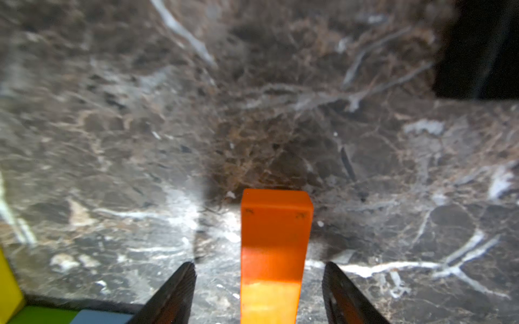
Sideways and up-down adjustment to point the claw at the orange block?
Move 7 millimeters to the right and 24 millimeters up to align with the orange block.
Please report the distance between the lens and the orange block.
Roughly 78 millimeters.
